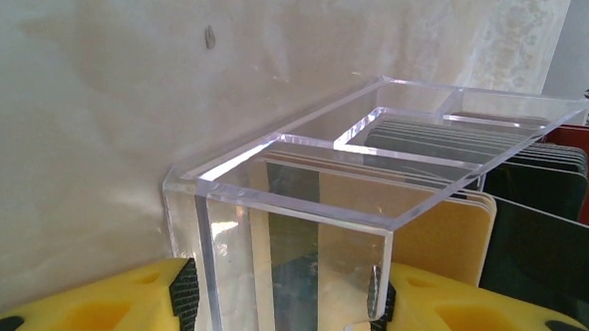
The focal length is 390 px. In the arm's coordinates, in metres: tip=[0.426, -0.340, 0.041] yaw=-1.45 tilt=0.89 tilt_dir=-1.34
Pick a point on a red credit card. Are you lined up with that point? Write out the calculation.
Red credit card: at (587, 138)
Where the gripper would land if lowered straight down: (283, 279)
Gap right in the picture ≈ 0.079 m
Gap up in the picture ≈ 0.026 m
Picture right, in the arm's axes = (cos(yaw), sin(yaw)) = (cos(-1.45), sin(-1.45)) = (0.121, -0.993)
Picture up, in the arm's axes = (-sin(yaw), cos(yaw)) = (0.993, 0.121)
Move = gap right · picture right + gap up · picture up = 0.079 · (0.121, -0.993) + 0.026 · (0.993, 0.121) = (0.035, -0.075) m
New position = tip + move = (0.426, -0.340) + (0.035, -0.075) = (0.461, -0.415) m
Length of the move = √(0.035² + (-0.075)²) = 0.083 m
Lined up (within 0.02 m)? 0.083 ≥ 0.02, so no
